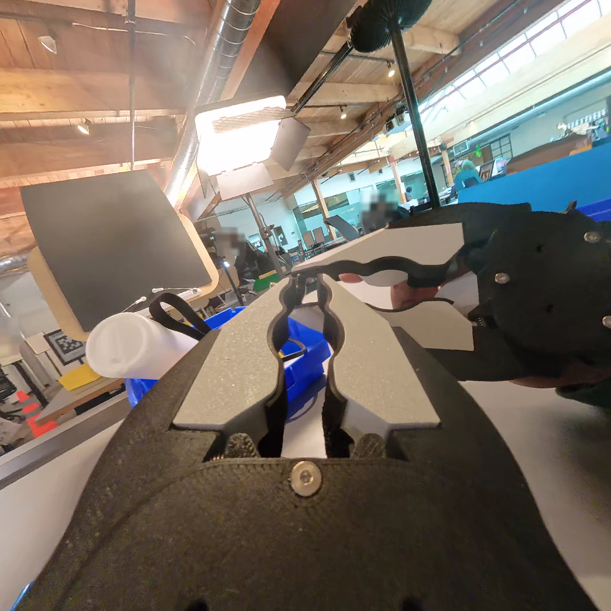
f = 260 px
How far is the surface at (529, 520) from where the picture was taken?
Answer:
4.8 cm.
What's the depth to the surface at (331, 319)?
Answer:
10.2 cm.
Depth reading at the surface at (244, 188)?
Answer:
81.1 cm.
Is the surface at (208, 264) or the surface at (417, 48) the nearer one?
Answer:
The surface at (208, 264).
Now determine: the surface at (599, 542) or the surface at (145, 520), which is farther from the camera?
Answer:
The surface at (599, 542).
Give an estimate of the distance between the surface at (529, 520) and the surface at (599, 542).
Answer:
13.8 cm.
